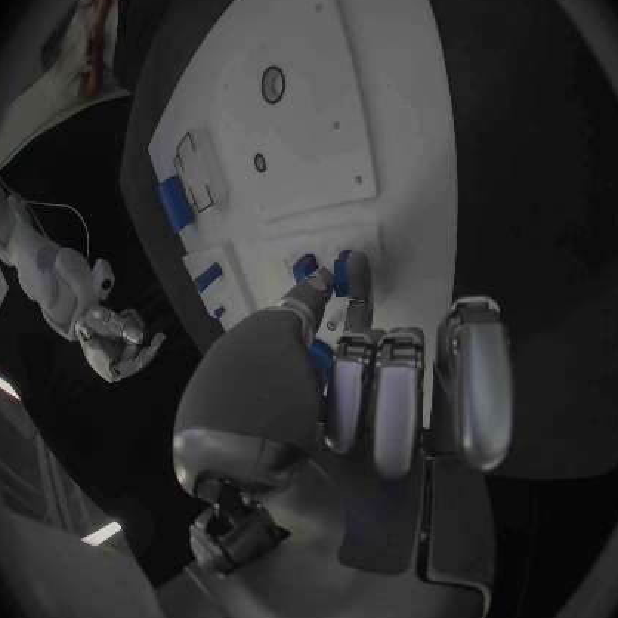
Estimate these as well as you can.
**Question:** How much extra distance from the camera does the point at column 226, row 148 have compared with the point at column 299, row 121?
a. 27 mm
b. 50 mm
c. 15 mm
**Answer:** b

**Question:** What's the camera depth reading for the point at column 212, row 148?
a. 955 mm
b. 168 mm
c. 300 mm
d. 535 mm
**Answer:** b

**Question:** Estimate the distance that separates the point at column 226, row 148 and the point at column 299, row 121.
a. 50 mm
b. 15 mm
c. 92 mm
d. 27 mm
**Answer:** c

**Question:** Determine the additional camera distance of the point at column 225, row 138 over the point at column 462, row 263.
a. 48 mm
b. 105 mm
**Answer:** a

